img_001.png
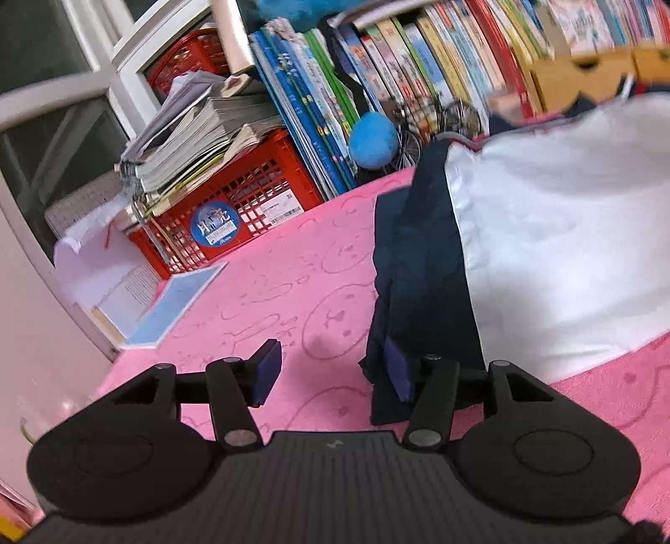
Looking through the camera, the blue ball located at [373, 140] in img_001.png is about 36.7 centimeters away.
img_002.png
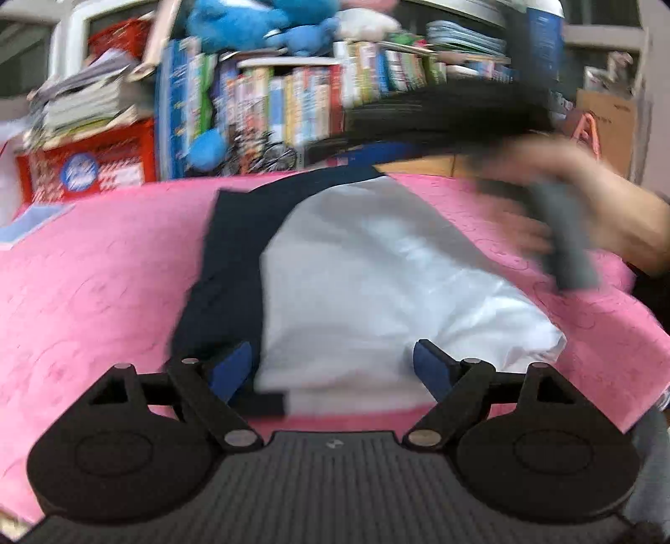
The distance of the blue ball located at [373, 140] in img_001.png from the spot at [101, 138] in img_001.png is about 59.2 centimeters.
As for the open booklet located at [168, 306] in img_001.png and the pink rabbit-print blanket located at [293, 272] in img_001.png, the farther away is the open booklet.
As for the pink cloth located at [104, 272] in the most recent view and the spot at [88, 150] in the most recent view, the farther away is the spot at [88, 150] in the most recent view.
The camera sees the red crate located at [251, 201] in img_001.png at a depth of 44.7 centimeters.
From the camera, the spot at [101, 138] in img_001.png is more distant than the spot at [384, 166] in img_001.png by 10.0 centimeters.
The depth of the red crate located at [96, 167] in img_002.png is 43.9 centimeters.
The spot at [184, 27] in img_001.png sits 46.7 centimeters from the camera.
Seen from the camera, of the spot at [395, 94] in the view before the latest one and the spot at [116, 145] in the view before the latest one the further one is the spot at [116, 145] in the view before the latest one.
